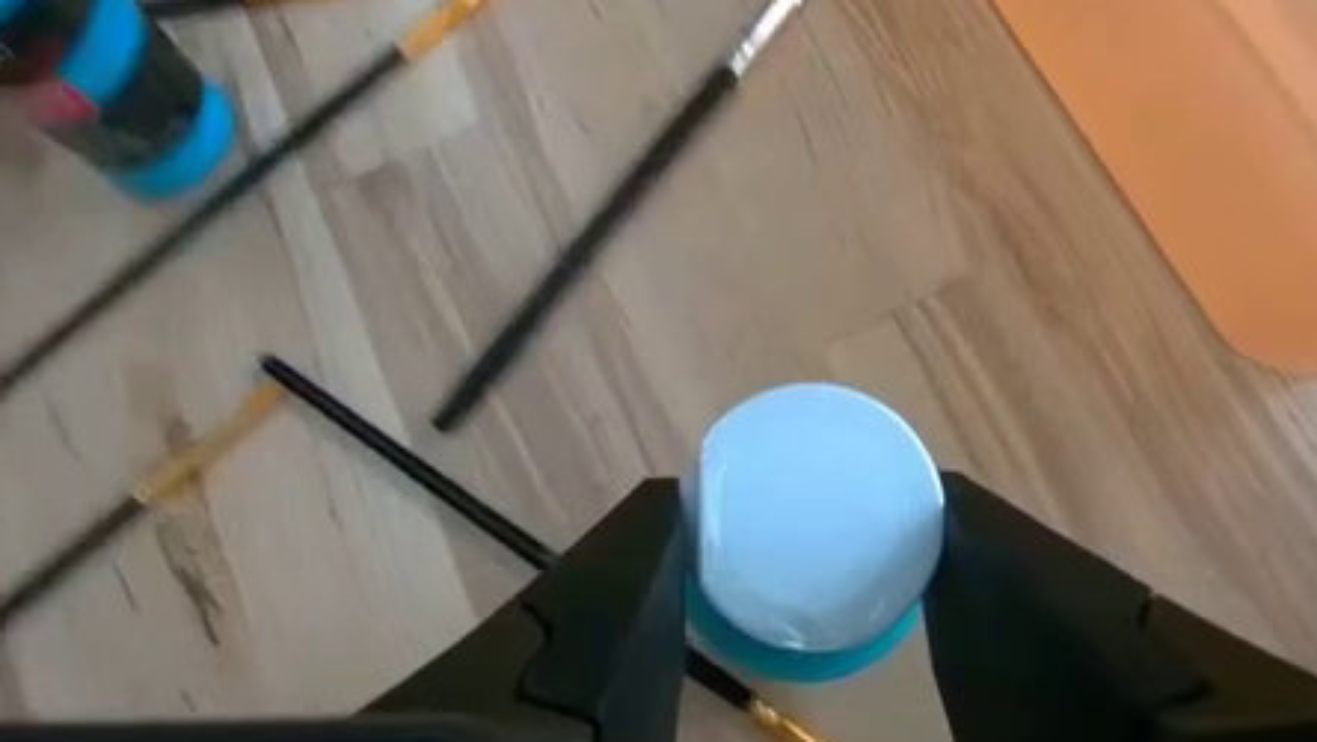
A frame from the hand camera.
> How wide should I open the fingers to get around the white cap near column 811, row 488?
1.0 inches
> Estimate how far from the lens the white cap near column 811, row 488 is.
3.7 inches
